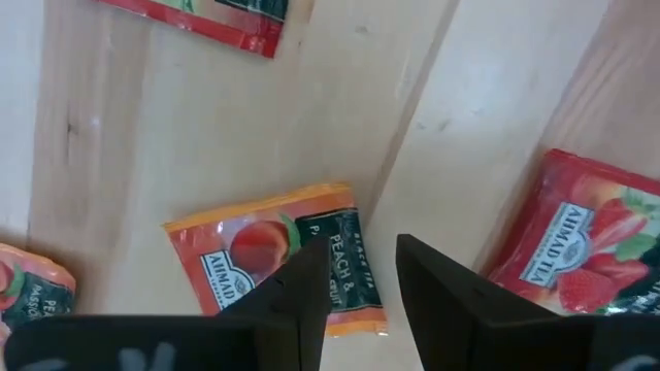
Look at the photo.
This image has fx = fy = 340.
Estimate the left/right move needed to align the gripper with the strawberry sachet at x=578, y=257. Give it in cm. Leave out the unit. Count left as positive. -7.8
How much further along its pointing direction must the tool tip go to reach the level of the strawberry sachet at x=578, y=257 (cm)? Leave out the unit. 0.6
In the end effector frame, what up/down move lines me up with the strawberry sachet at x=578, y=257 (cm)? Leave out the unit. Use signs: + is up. -0.9
